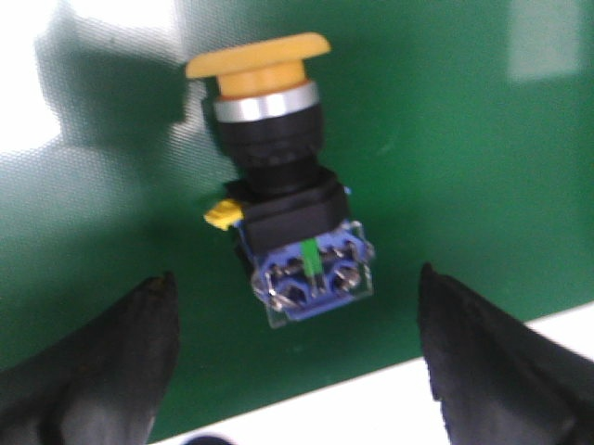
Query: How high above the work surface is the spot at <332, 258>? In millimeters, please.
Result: about 19 millimetres
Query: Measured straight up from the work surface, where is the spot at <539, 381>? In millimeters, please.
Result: about 99 millimetres
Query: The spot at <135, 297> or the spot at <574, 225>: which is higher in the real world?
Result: the spot at <135, 297>
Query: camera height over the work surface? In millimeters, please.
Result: about 147 millimetres
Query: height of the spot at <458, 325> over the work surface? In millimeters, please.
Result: about 74 millimetres
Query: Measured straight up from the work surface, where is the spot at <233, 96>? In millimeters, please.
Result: about 24 millimetres
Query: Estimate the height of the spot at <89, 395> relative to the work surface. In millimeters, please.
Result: about 77 millimetres
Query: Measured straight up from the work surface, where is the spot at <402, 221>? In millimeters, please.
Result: about 0 millimetres
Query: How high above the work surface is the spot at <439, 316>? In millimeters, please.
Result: about 66 millimetres
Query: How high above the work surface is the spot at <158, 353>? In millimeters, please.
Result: about 51 millimetres
